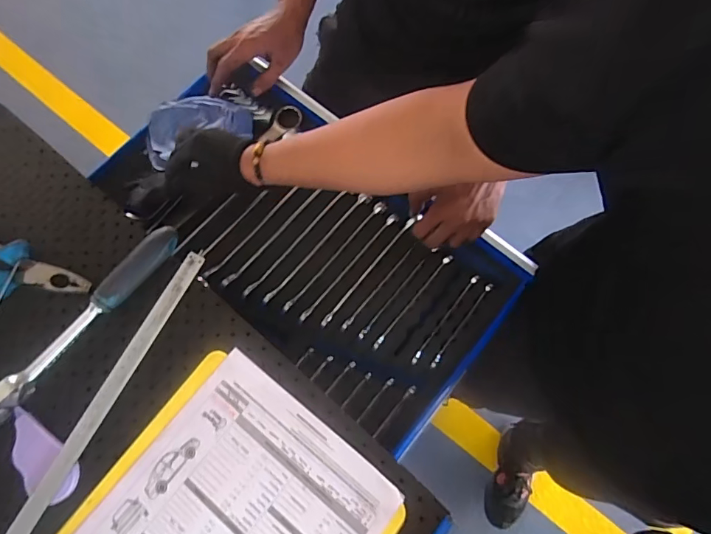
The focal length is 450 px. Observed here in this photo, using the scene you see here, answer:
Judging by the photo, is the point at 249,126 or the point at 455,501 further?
the point at 455,501

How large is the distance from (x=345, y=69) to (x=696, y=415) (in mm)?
713

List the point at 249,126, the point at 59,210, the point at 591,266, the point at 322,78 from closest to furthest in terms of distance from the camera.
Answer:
the point at 59,210, the point at 591,266, the point at 249,126, the point at 322,78

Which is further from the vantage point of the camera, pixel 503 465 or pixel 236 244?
pixel 503 465

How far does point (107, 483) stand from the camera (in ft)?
1.324

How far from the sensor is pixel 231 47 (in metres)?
0.621

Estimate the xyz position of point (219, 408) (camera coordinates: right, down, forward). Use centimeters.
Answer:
(-13.1, 13.5, 42.5)

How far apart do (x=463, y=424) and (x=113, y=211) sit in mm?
1181

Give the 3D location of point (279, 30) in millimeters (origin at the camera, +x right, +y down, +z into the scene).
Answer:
(-111, -342, 633)

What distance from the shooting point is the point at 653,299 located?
552mm

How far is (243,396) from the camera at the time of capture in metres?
0.430

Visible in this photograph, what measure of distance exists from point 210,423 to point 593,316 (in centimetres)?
48.3

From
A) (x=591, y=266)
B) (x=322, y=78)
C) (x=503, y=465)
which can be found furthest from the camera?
(x=503, y=465)

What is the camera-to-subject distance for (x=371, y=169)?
18.46 inches

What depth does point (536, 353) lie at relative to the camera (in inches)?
24.73

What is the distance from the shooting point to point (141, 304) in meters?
0.449

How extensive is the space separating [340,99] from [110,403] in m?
0.653

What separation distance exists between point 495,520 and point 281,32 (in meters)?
1.268

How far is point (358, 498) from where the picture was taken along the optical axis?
0.410 m

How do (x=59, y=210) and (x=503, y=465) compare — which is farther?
(x=503, y=465)

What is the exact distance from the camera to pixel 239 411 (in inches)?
16.74

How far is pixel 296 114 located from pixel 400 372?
0.419 m

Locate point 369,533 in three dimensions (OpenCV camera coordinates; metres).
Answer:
(0.012, 0.236, 0.402)
